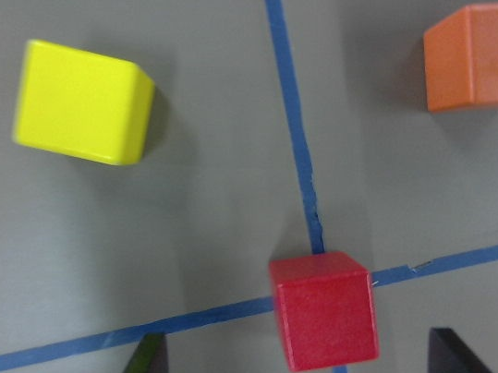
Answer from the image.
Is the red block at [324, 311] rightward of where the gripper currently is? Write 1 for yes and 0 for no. 1
